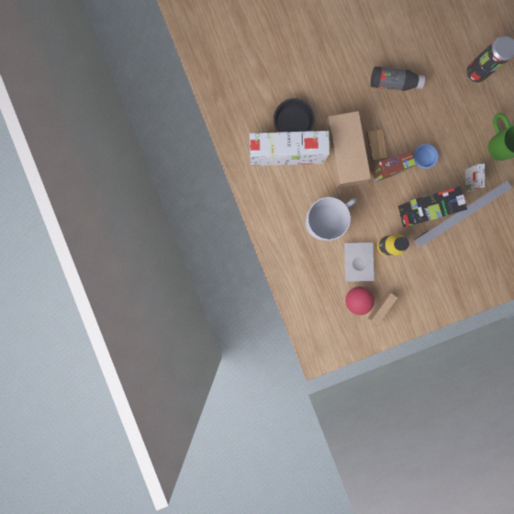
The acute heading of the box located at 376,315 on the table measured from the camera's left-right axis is 54 deg.
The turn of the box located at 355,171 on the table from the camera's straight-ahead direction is 11 deg.
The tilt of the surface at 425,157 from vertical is 89 deg.
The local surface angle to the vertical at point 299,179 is 90 deg.
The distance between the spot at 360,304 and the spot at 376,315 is 56 mm.
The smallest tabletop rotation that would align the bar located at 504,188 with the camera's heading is 56 deg.
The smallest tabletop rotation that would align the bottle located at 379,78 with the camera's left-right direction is 6 deg.
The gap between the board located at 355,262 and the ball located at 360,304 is 16 mm.
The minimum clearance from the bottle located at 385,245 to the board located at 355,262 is 13 mm.
